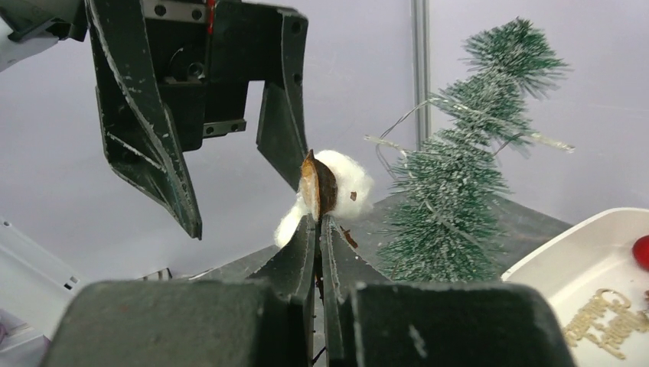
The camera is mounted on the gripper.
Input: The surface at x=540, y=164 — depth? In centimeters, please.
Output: The surface at x=540, y=164 sits about 66.8 centimeters away.
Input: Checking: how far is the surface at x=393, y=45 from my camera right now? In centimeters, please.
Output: Its depth is about 80.5 centimeters.
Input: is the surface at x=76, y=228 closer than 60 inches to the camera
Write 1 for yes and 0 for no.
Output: 1
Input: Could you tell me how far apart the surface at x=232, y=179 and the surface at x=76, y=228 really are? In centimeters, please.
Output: That's roughly 30.2 centimeters.
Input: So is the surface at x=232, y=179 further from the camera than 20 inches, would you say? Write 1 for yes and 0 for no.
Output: 1
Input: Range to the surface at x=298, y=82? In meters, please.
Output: Depth: 0.224 meters.
